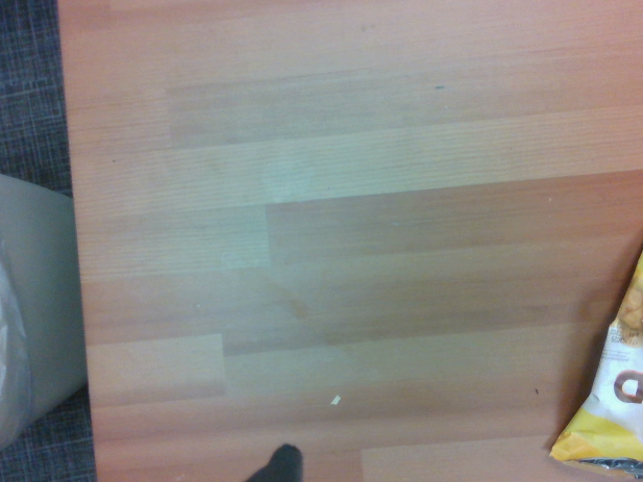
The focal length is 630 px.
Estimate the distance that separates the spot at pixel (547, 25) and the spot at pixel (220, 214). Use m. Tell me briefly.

The distance is about 0.265 m.

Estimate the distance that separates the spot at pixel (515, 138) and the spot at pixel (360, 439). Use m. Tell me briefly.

The distance is about 0.237 m.

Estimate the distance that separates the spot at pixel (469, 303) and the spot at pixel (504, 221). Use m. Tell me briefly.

The distance is about 0.063 m.

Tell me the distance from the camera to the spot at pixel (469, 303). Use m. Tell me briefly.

About 0.442 m from the camera.

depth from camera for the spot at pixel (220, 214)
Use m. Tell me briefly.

Roughly 0.449 m from the viewpoint.

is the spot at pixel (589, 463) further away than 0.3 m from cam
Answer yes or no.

yes

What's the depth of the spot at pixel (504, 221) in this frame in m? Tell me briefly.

Estimated at 0.441 m.

